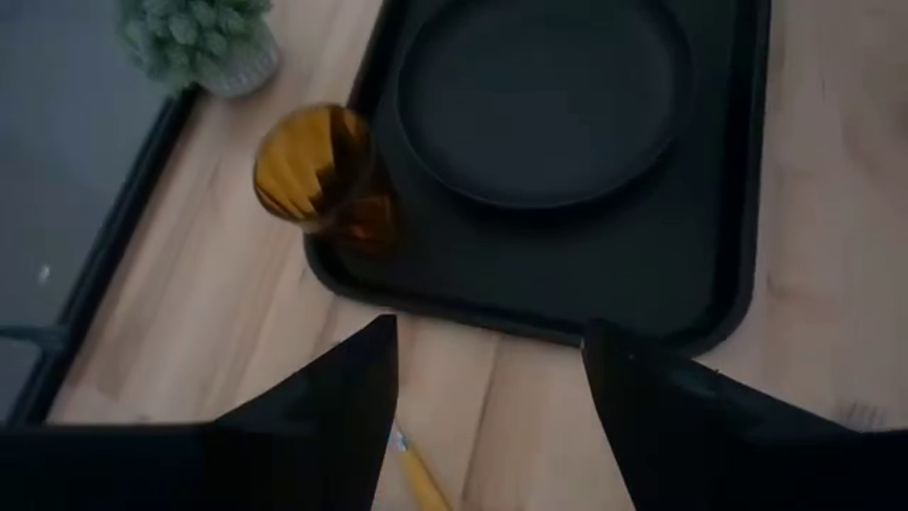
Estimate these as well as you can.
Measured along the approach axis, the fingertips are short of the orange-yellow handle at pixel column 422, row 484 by 15.1 centimeters.
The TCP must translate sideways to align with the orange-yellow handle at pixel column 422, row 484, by 3.5 centimeters to the left.
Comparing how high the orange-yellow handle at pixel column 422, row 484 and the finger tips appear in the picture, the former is lower.
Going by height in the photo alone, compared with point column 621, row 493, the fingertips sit higher.
